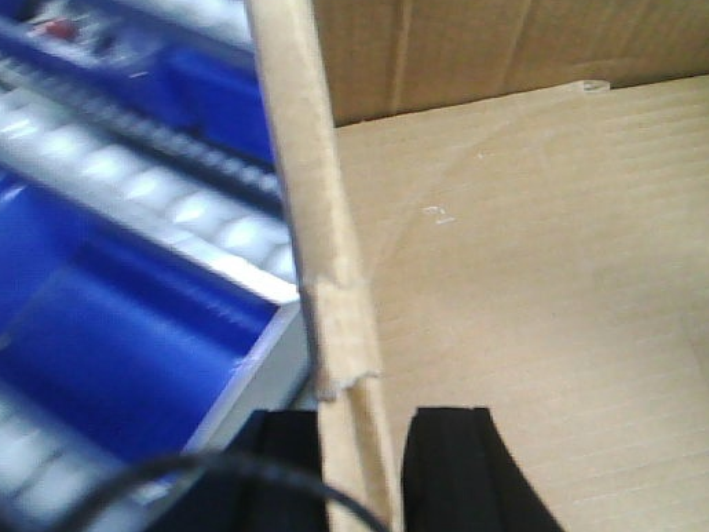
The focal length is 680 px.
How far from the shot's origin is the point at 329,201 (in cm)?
10.4

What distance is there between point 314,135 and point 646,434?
231 millimetres

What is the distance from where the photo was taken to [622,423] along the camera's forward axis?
0.922ft

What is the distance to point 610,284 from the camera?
302mm

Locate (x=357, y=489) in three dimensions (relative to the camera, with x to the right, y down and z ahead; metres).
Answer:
(0.000, 0.028, 0.086)

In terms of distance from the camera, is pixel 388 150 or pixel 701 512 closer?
pixel 701 512

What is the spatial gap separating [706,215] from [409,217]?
0.137m

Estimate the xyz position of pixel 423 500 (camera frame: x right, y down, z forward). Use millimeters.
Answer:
(9, 30, 87)

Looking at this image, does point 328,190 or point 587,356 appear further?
point 587,356

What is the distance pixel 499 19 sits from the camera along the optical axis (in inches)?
10.97

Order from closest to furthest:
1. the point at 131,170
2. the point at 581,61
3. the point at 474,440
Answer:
the point at 474,440 < the point at 581,61 < the point at 131,170

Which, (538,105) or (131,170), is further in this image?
(131,170)

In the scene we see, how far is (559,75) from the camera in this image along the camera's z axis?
1.072 ft

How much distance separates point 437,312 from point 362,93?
0.343 feet

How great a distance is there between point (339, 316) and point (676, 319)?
0.246 metres

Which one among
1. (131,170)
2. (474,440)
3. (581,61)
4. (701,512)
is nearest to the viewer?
(474,440)

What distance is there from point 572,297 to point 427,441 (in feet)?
0.720

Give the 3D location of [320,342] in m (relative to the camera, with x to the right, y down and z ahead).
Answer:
(-0.005, 0.011, 0.094)

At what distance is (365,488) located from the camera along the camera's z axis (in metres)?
0.086

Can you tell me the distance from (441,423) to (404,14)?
204 millimetres

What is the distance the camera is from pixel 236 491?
0.280 feet

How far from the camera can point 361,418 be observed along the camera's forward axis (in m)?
0.091

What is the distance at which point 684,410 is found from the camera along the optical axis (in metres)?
0.284
